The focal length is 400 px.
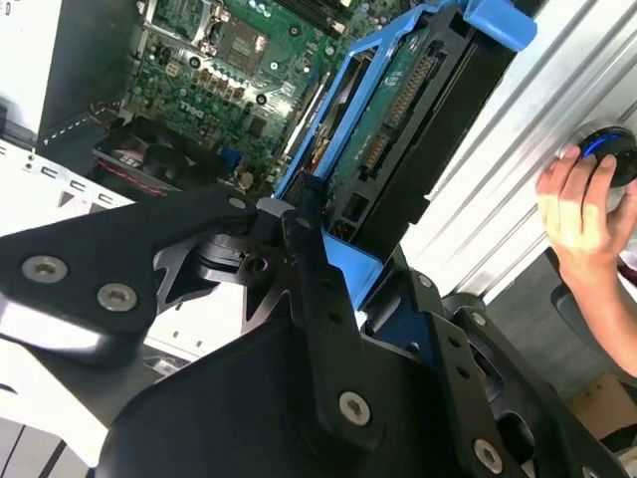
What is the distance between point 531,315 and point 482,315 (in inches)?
73.05

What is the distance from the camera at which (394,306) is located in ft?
0.408

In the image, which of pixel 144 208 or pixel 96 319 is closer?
pixel 96 319

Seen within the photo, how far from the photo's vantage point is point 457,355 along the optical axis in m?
0.090

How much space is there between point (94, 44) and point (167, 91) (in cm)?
10.1

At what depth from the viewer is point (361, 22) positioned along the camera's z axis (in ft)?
1.216

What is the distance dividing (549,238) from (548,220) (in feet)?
0.123

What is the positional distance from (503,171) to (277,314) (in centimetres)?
44.9

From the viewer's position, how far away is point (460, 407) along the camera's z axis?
0.075 meters

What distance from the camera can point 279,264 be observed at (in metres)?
0.111

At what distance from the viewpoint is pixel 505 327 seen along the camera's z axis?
176.1 centimetres

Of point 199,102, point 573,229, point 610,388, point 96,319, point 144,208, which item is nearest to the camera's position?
point 96,319

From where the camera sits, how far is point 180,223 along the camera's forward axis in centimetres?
9.1

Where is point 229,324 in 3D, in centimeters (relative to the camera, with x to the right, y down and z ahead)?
(-13.6, 13.6, 61.8)

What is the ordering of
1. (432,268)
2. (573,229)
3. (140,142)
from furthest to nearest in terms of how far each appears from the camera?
(432,268)
(573,229)
(140,142)

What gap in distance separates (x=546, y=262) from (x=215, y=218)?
1.744 meters

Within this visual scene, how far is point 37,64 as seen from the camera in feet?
0.880

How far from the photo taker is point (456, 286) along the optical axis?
562 millimetres

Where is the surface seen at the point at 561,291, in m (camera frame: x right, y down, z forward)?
(0.388, 0.086, 0.619)

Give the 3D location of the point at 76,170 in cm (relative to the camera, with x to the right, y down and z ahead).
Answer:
(-18.5, -5.1, 30.1)

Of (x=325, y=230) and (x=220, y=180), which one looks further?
(x=220, y=180)

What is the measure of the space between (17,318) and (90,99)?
354 millimetres

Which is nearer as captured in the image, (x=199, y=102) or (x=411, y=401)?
(x=411, y=401)
